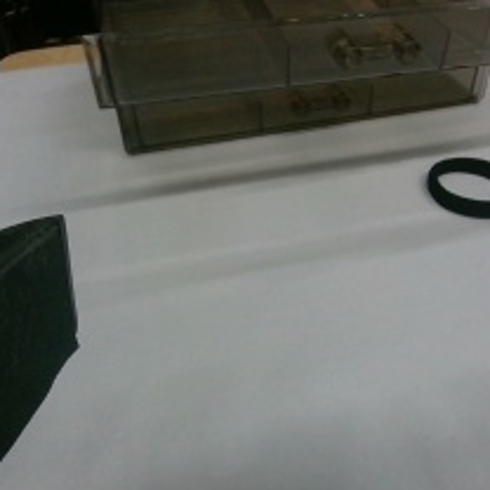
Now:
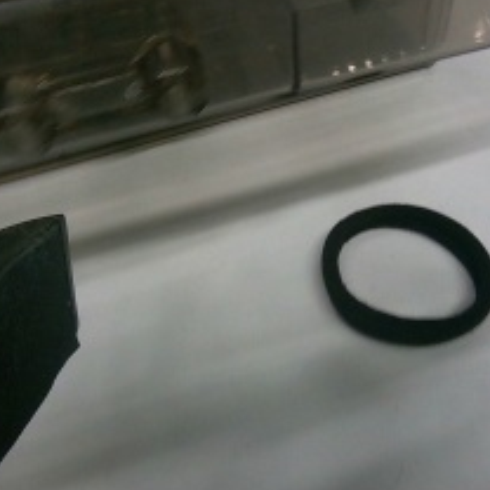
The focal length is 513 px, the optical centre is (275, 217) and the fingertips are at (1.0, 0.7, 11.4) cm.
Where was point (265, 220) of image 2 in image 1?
[389, 164]
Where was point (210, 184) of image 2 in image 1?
[351, 149]
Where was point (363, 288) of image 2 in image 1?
[453, 189]
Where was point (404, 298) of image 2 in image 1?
[475, 194]
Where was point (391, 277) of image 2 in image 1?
[467, 187]
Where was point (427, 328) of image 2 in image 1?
[488, 208]
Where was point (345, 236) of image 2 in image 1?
[438, 171]
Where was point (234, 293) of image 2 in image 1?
[376, 193]
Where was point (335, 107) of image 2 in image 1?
[421, 118]
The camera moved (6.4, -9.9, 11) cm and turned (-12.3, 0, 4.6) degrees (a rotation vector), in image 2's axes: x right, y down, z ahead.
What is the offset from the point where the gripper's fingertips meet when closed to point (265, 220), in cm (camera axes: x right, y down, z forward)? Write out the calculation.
Same point in image 1: (389, 164)
Lens distortion: small
Corrected for the turn = (389, 164) rotated by (12.3, 0, -4.6) degrees = (385, 39)
Parallax in y = 39 - 220 = -181 px
Pixels from centre = 39 - 217 = -178 px
Depth = (focal length * move down - pixels from centre * move ahead) / parallax = (513 * (-9.9) - (-178) * 11) / (-181) = (-5078.7 - (-1958)) / (-181) = -3120.7 / (-181) = 17.2 cm
Right of the camera = (x - centre x) * depth / focal length = (265 - 275) * 17.2 / 513 = -0.3 cm
Down from the camera = (y - centre y) * depth / focal length = (220 - 217) * 17.2 / 513 = 0.1 cm
From the fingertips = (right, down, depth) - fingertips = (-0.3, 0.1, 17.2) - (1.0, 0.7, 11.4) = (-1.3, -0.6, 5.8) cm
Would the fingertips close on that exact spot? no
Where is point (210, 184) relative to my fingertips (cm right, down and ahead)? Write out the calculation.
Same point in image 1: (351, 149)
Lens distortion: small
Corrected for the turn = (351, 149) rotated by (12.3, 0, -4.6) degrees = (345, 26)
Parallax in y = 26 - 184 = -158 px
Pixels from centre = 26 - 217 = -191 px
Depth = (focal length * move down - pixels from centre * move ahead) / parallax = (513 * (-9.9) - (-191) * 11) / (-158) = (-5078.7 - (-2101)) / (-158) = -2977.7 / (-158) = 18.8 cm
Right of the camera = (x - centre x) * depth / focal length = (210 - 275) * 18.8 / 513 = -2.4 cm
Down from the camera = (y - centre y) * depth / focal length = (184 - 217) * 18.8 / 513 = -1.2 cm
From the fingertips = (right, down, depth) - fingertips = (-2.4, -1.2, 18.8) - (1.0, 0.7, 11.4) = (-3.4, -1.9, 7.4) cm
Would the fingertips close on that exact spot? no
